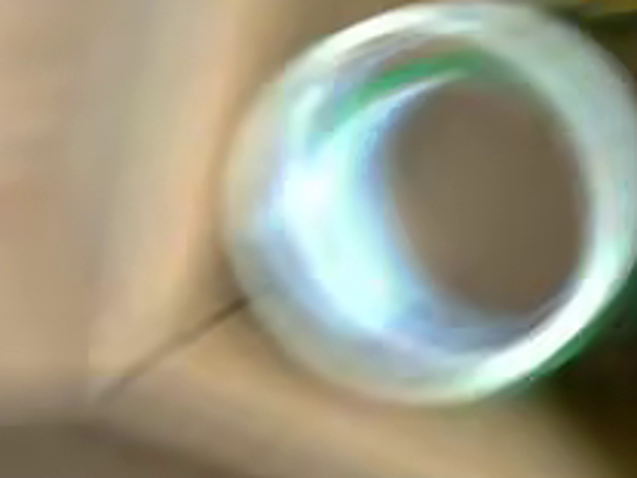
Prompt: Which is closer to the camera if you compare pixel (369, 307) and pixel (623, 240)?
1: pixel (623, 240) 2: pixel (369, 307)
Response: 1

Prompt: Which lies at the greater depth: pixel (405, 179) or pixel (240, 347)?
1: pixel (240, 347) 2: pixel (405, 179)
Response: 2

Prompt: Distance of pixel (393, 451) from the lens?
1: 233 millimetres 2: 456 millimetres 3: 892 millimetres
Response: 1

Prompt: In the actual world, pixel (393, 451) is how far from pixel (240, 347)?
1: 52 millimetres 2: 108 millimetres 3: 225 millimetres
Response: 1

